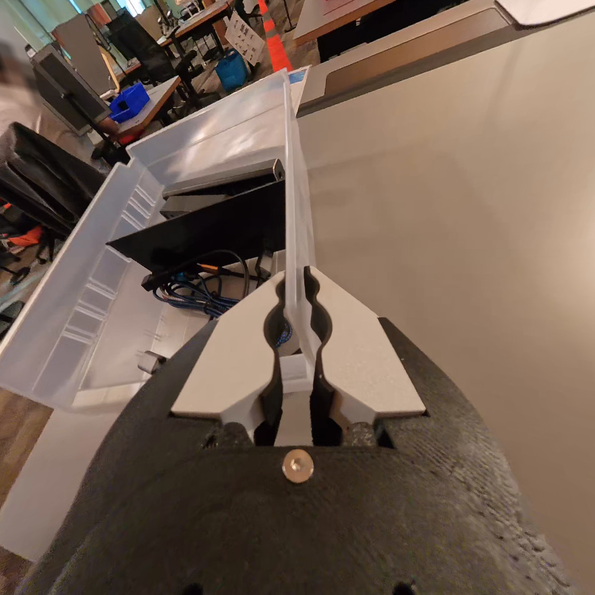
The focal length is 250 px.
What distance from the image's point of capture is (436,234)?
8.41 inches

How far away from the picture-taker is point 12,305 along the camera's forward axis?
2.35 metres

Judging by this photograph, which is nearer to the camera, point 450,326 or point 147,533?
point 147,533

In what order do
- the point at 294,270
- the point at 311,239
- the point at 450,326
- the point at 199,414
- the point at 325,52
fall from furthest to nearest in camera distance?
the point at 325,52 > the point at 311,239 > the point at 450,326 > the point at 294,270 > the point at 199,414

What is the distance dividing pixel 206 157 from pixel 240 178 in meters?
0.06

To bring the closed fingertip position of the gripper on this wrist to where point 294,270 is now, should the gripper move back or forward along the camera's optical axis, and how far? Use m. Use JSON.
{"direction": "back", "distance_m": 0.028}

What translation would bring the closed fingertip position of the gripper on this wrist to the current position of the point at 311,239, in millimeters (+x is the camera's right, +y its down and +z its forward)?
(13, -39, 81)

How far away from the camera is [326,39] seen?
1295 mm

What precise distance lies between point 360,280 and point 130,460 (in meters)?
0.19

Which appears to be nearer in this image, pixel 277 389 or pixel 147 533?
pixel 147 533

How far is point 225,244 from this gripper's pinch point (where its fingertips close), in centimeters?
12.2

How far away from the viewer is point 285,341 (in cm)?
20.1

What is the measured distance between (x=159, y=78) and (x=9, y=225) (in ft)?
7.66

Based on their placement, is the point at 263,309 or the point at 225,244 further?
the point at 225,244

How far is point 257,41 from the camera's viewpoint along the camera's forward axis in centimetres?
312.5

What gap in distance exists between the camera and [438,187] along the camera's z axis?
0.780 feet

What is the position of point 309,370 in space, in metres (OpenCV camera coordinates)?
(0.007, 0.043, 0.147)

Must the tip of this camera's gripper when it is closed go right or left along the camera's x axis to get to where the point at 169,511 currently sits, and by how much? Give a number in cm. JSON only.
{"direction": "left", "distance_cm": 2.3}

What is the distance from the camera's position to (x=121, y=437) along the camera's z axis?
59mm

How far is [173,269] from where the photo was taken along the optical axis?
0.831 feet

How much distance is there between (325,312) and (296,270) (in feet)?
0.11

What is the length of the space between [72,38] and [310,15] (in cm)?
186.2

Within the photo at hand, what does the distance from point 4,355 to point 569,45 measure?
596mm

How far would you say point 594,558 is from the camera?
4.20 inches

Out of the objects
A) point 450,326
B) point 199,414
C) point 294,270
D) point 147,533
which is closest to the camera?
point 147,533

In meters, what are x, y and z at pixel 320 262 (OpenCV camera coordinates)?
(0.022, -0.035, 0.243)

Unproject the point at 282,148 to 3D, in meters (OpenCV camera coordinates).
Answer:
(-0.017, -0.174, 0.290)
